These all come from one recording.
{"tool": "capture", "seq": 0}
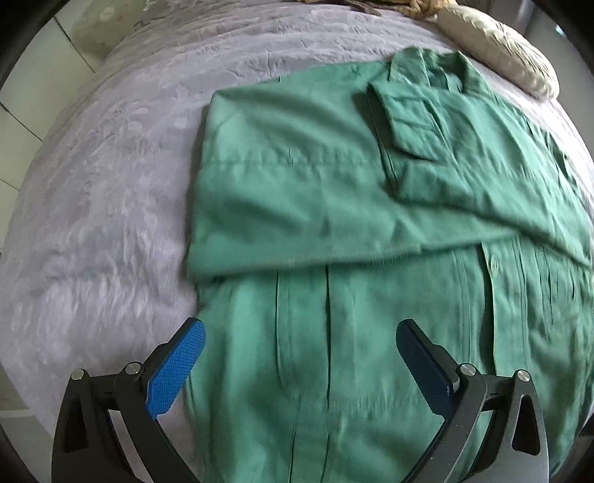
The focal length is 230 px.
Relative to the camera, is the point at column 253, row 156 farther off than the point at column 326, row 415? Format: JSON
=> {"value": true}
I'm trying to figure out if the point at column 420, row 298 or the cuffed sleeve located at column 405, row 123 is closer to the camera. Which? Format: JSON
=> {"value": "point at column 420, row 298"}
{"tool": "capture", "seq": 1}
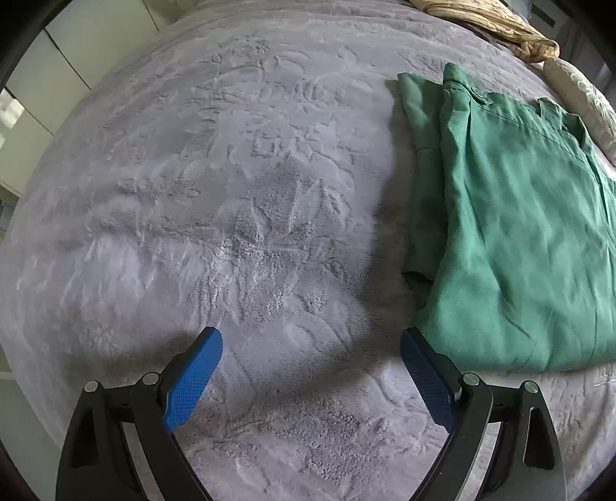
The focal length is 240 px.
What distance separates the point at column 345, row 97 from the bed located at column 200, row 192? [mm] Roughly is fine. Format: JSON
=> {"value_mm": 140}
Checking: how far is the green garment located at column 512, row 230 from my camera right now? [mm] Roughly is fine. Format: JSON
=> {"value_mm": 117}
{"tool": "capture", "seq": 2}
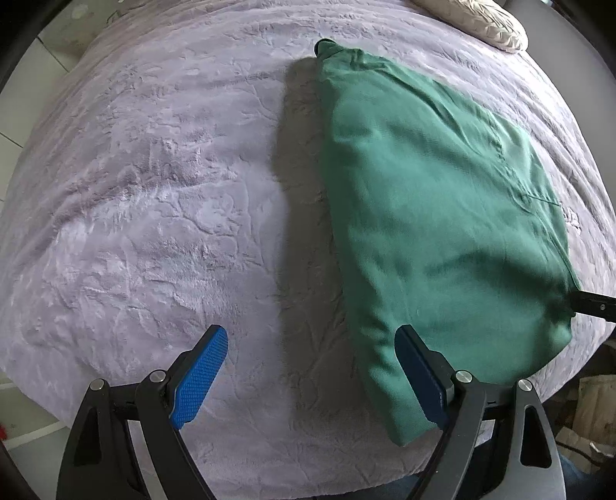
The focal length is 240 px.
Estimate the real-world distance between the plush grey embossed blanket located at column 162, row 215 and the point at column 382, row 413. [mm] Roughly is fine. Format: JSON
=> {"value_mm": 227}
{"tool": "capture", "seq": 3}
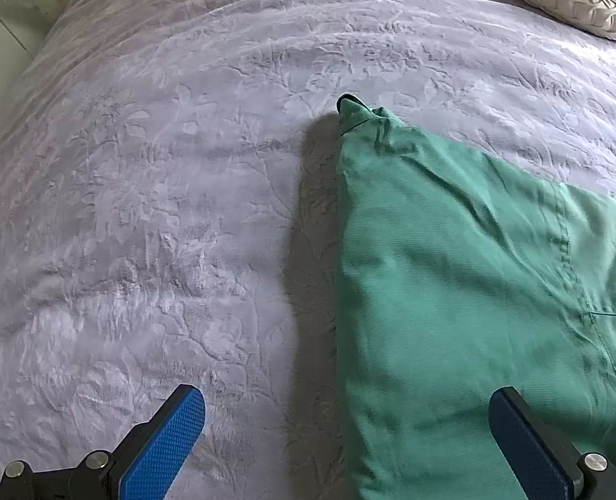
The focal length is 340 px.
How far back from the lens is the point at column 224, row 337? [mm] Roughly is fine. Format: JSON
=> {"value_mm": 257}
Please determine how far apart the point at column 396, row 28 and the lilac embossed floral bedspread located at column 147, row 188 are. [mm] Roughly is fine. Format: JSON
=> {"value_mm": 345}
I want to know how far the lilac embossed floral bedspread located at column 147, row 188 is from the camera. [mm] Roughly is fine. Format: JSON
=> {"value_mm": 322}
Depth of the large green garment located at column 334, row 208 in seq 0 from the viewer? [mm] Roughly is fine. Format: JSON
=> {"value_mm": 150}
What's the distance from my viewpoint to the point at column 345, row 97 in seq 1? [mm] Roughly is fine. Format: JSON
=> {"value_mm": 166}
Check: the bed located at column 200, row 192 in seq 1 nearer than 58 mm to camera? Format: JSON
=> {"value": false}
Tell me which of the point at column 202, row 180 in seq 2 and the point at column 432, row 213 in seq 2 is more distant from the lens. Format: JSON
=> {"value": "point at column 202, row 180 in seq 2"}
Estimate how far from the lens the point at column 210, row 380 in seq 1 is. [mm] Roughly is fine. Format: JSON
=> {"value_mm": 111}
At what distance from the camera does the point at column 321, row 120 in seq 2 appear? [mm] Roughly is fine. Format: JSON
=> {"value_mm": 204}
